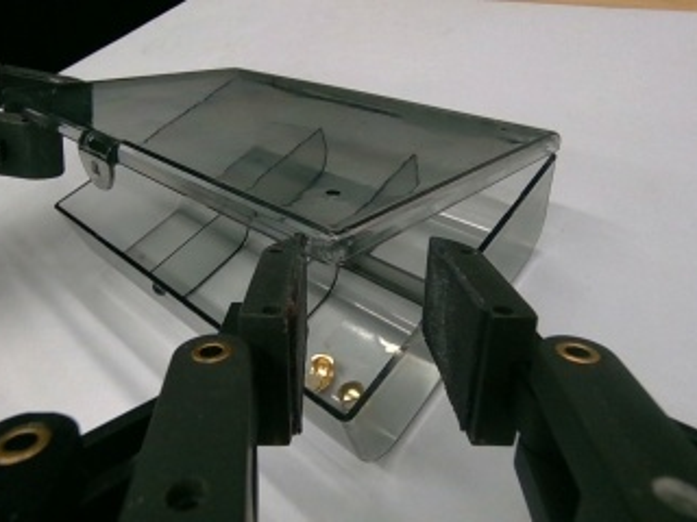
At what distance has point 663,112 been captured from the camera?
9.66 inches

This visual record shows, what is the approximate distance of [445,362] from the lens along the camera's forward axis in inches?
3.61

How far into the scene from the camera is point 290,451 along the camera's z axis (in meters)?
0.16

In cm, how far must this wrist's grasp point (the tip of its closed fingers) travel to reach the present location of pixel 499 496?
8.1

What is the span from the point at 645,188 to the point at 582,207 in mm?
29

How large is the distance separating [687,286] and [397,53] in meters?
0.25

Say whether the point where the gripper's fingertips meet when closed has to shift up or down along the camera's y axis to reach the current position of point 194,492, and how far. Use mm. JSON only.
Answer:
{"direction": "down", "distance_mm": 18}

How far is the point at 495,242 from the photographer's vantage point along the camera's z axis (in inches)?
5.89

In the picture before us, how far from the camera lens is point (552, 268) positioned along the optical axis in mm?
194

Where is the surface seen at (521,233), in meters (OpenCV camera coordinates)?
(0.062, -0.010, 0.174)

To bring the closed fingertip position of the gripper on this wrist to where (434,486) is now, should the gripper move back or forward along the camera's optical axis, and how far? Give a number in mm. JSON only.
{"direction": "forward", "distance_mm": 34}

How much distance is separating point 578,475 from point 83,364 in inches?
8.24

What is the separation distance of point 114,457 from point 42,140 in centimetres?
15.7

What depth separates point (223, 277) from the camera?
0.730 ft

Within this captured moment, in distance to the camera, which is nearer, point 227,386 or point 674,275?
point 227,386

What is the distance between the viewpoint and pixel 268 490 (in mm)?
155

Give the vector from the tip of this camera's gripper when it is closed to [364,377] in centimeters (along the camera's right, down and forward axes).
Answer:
(0.2, 3.6, 6.2)

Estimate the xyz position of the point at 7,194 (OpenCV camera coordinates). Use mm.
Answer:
(-242, -47, 323)

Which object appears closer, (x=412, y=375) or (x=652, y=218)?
(x=412, y=375)

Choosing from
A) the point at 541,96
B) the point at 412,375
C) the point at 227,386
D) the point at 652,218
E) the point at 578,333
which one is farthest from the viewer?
the point at 541,96

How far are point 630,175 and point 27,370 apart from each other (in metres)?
0.29

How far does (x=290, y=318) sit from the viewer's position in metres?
0.08

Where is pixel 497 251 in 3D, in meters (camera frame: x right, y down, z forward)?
(0.049, -0.003, 0.158)

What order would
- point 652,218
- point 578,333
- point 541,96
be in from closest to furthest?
1. point 578,333
2. point 652,218
3. point 541,96

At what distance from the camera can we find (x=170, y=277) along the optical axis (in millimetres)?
208

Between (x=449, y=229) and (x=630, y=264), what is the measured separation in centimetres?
7.0
